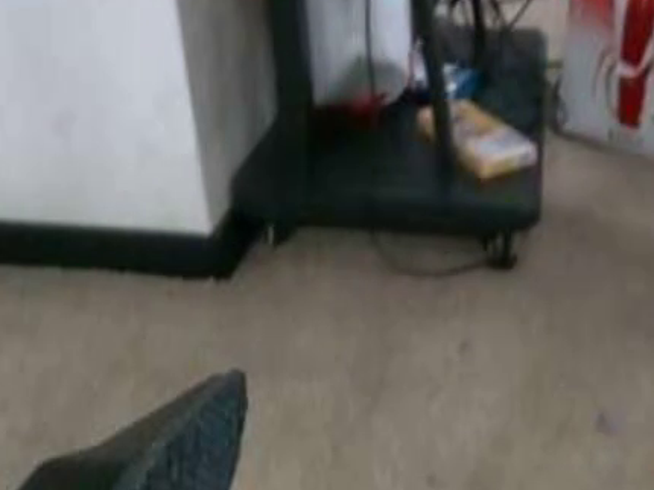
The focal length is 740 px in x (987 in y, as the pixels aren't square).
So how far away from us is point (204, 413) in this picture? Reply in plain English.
About 0.105 meters from the camera.

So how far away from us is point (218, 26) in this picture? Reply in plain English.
About 1.005 meters from the camera.

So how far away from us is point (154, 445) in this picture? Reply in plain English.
About 0.095 meters from the camera.

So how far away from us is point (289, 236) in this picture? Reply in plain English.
About 1.088 meters from the camera.

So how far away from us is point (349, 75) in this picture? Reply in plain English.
About 1.113 meters from the camera.

